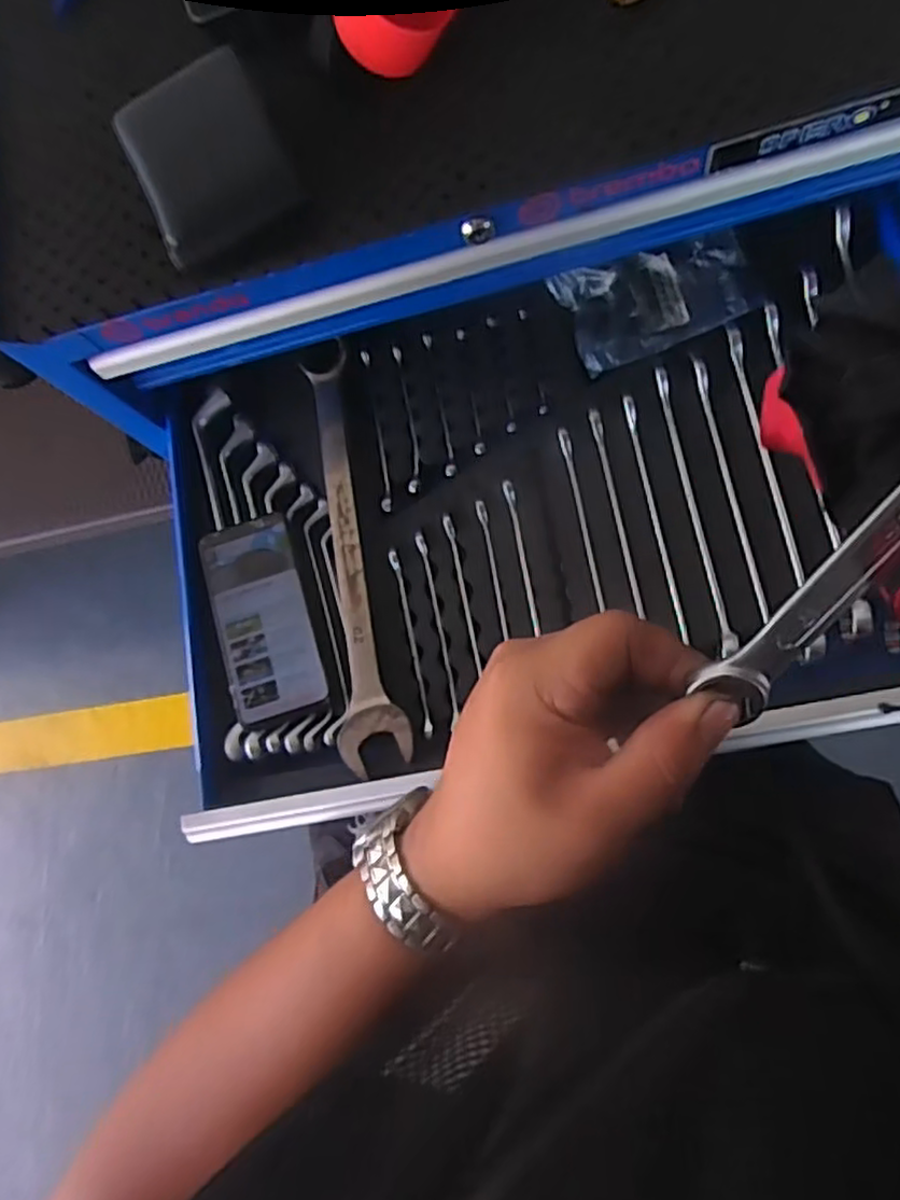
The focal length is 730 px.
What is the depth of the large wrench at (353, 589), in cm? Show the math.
Opposite edges: (337, 354), (409, 763)
True span parallel to the image plane ≈ 32.8 cm
Span in the image = √((409 - 337)² + (763 - 354)²) = 415 px
Distance from the camera = focal length × true span / span in the image = 730 × 32.8 / 415 = 57.7 cm
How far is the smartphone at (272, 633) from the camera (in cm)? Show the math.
Opposite edges: (238, 525), (288, 715)
True span parallel to the image plane ≈ 15.7 cm
Span in the image = √((288 - 238)² + (715 - 525)²) = 196 px
Distance from the camera = focal length × true span / span in the image = 730 × 15.7 / 196 = 58.5 cm
